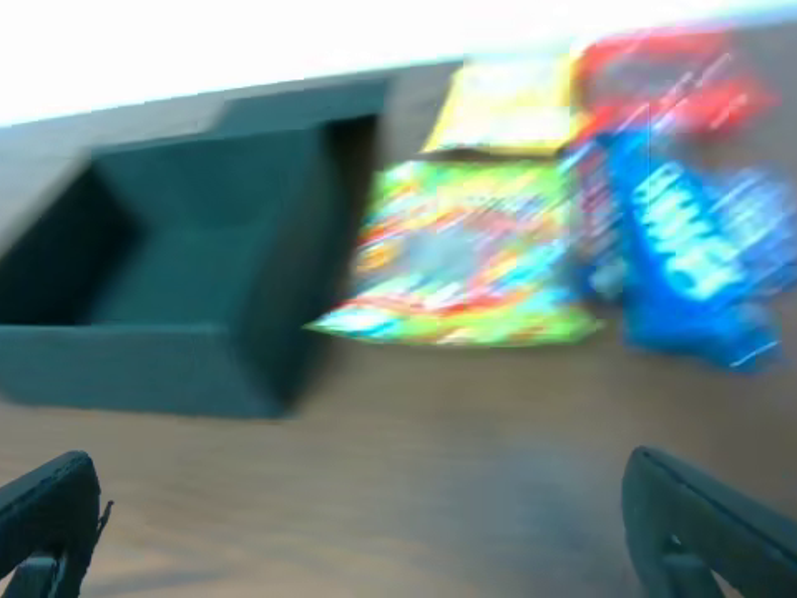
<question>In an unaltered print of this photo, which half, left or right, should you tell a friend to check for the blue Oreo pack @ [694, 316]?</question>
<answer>right</answer>
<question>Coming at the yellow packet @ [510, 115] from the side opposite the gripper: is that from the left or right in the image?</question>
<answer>right</answer>
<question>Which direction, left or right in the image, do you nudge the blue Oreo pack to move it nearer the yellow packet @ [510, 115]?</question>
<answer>left</answer>
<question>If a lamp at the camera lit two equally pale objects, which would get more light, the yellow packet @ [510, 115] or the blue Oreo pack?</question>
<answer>the blue Oreo pack</answer>
